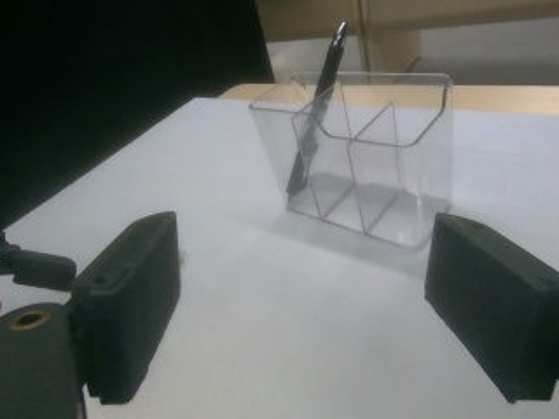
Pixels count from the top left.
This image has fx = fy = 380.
Q: Report the depth value at the surface at x=227, y=144.
(A) 476 mm (B) 259 mm (C) 875 mm
A: A
Q: What distance separates the surface at x=540, y=171 from the camera?
(A) 636 mm (B) 294 mm
A: B
Q: Depth check: which is nearer the camera, the surface at x=514, y=147 or the surface at x=306, y=112?
(A) the surface at x=514, y=147 (B) the surface at x=306, y=112
A: B
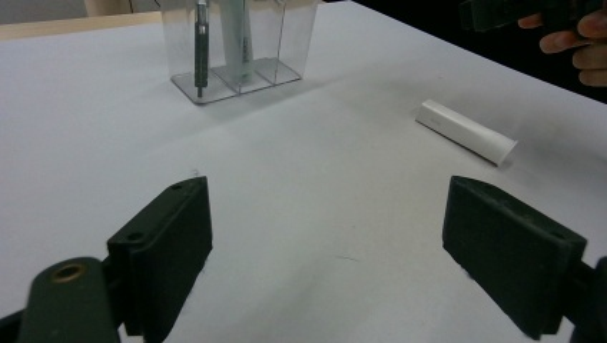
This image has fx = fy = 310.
Q: Report the depth value at the surface at x=488, y=116.
(A) 625 mm (B) 356 mm
A: B
Q: What distance separates the surface at x=22, y=295 from the camera?
(A) 217 mm (B) 135 mm (C) 84 mm
A: B
Q: Depth check: which is nearer the camera, the surface at x=299, y=239 or the surface at x=195, y=63?
(A) the surface at x=195, y=63 (B) the surface at x=299, y=239
A: B
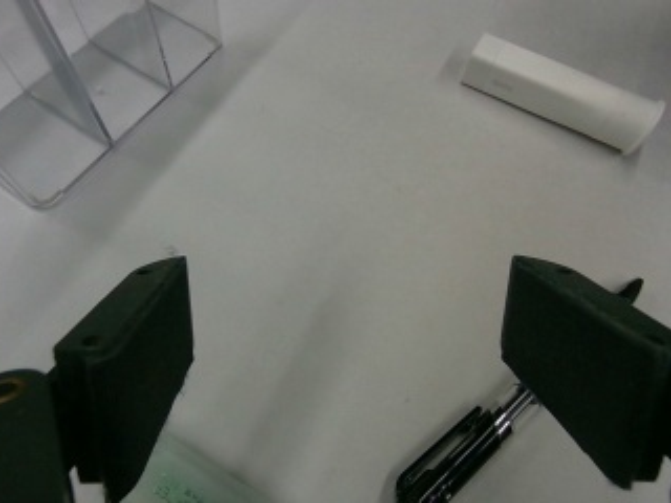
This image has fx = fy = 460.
Q: Report the depth value at the surface at x=357, y=45.
(A) 378 mm (B) 249 mm
A: B
Q: What distance separates the surface at x=403, y=229 from the camera?
(A) 1594 mm (B) 404 mm (C) 203 mm (D) 802 mm
A: C
Q: Depth check: which is nearer the camera, the surface at x=28, y=93 or the surface at x=323, y=434?
(A) the surface at x=323, y=434 (B) the surface at x=28, y=93
A: A
